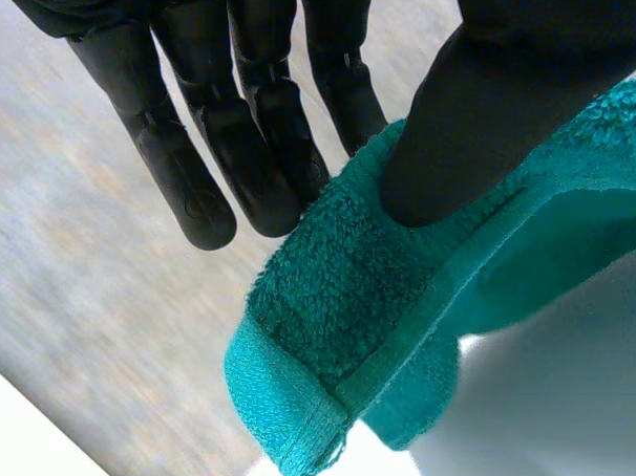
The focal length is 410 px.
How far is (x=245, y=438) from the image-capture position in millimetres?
585

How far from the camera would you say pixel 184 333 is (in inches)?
22.55

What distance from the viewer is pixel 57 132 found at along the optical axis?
1.793ft

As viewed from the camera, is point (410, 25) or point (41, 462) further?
point (410, 25)

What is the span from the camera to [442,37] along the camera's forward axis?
623 mm

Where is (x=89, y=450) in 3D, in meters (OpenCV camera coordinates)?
(-0.310, 0.289, 0.556)

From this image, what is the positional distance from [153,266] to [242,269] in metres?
0.121

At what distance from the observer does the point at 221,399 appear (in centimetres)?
58.0

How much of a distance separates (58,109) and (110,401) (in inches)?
15.78

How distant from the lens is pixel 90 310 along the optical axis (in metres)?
0.555

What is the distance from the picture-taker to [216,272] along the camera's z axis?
578 millimetres

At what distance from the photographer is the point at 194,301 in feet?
1.884

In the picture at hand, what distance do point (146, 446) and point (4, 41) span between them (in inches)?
22.62

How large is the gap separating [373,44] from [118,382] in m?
0.603

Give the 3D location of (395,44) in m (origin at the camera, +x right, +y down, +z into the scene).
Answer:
(0.115, -0.290, 0.612)
